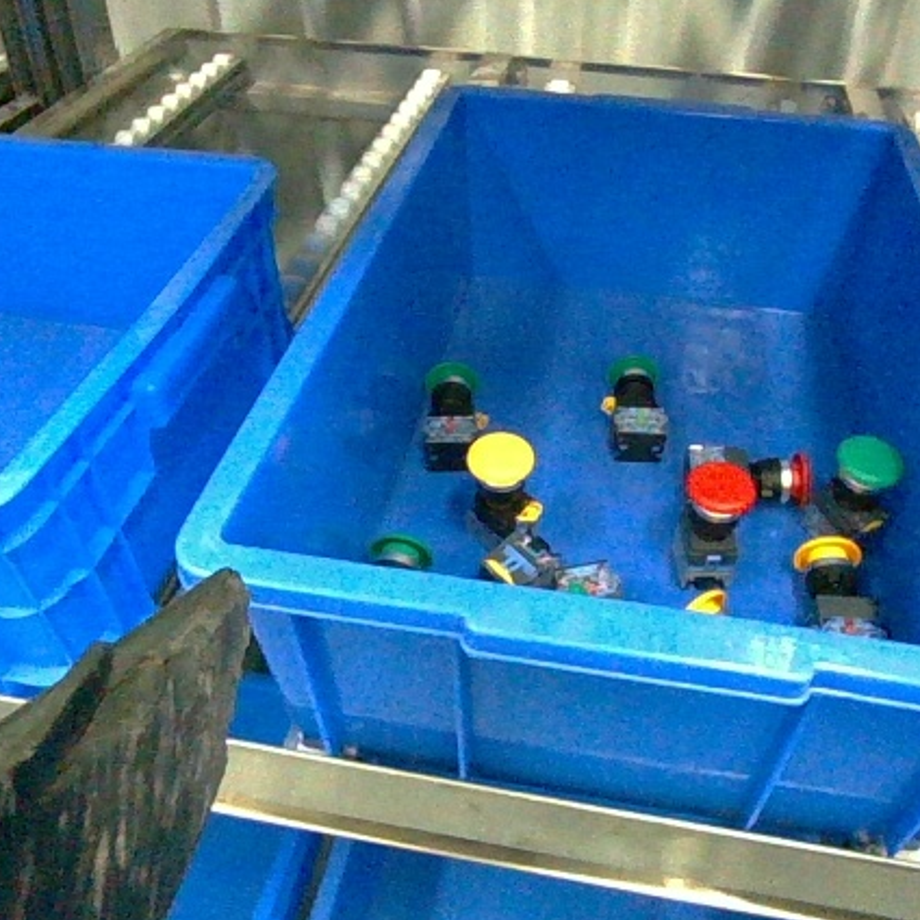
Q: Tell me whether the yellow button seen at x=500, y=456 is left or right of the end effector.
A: left
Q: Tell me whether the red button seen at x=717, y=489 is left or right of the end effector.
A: right
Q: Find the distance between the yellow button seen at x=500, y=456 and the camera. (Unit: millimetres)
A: 536
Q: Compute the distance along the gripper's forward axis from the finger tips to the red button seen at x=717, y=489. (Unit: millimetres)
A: 352
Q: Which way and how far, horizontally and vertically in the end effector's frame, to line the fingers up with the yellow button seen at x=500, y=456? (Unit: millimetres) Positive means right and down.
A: [-22, 217]
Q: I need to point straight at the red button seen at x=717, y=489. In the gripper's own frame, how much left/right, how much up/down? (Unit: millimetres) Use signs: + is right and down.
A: [109, 225]
